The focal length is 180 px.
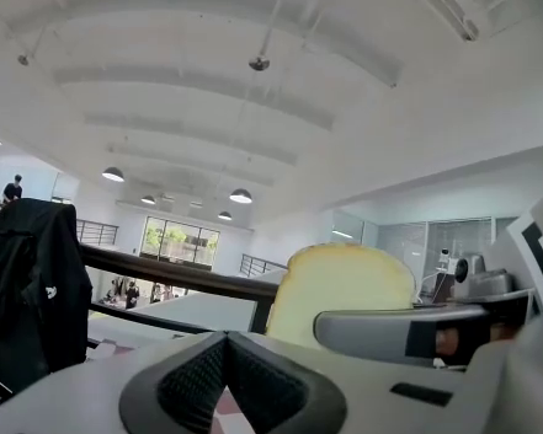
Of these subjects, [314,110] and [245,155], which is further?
[245,155]

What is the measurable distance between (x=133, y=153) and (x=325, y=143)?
4608 mm

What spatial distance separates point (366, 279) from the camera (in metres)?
0.129

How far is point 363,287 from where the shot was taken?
12.8 cm

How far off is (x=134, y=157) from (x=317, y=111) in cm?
456.0

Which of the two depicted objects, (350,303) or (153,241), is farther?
(153,241)

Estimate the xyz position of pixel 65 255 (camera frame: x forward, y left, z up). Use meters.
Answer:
(0.252, 0.455, -0.071)

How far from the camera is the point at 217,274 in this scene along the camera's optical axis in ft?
2.007

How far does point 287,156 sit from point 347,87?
2047 mm

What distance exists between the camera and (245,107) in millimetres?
3066

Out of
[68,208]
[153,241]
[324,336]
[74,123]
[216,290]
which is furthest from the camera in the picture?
[153,241]

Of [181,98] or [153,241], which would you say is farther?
[153,241]

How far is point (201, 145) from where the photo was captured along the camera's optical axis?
4038 mm

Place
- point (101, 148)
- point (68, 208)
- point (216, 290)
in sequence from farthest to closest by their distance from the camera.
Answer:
1. point (101, 148)
2. point (216, 290)
3. point (68, 208)

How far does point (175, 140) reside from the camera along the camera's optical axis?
3849 mm

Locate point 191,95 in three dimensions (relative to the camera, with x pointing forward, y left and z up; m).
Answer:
(2.763, 1.249, 2.154)

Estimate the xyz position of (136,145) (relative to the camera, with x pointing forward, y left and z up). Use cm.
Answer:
(388.7, 334.5, 199.0)

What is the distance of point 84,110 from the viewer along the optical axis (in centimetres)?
251.1

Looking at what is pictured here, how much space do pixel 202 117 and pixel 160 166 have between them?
2.324 m

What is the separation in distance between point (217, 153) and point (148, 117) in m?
1.750

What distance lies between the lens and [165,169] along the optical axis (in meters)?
4.795

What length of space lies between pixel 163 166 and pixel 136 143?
1028 millimetres

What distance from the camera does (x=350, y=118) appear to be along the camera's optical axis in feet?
9.583
